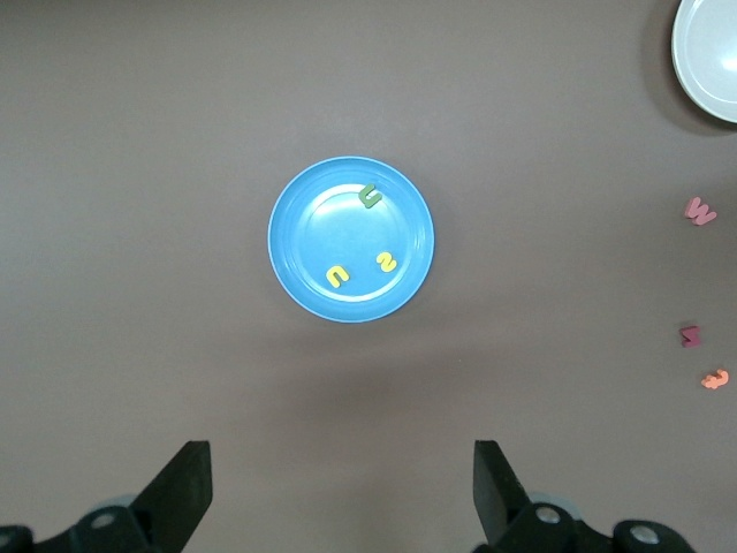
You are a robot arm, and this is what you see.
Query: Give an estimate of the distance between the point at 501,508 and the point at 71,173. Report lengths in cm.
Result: 61.7 cm.
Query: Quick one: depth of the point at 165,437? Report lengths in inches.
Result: 23.1 in.
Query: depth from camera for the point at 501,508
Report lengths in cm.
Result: 11.6 cm.
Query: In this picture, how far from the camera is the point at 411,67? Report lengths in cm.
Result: 52.6 cm.
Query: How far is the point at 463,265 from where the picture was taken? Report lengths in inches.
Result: 21.9 in.
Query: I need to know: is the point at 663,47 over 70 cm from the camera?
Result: No.
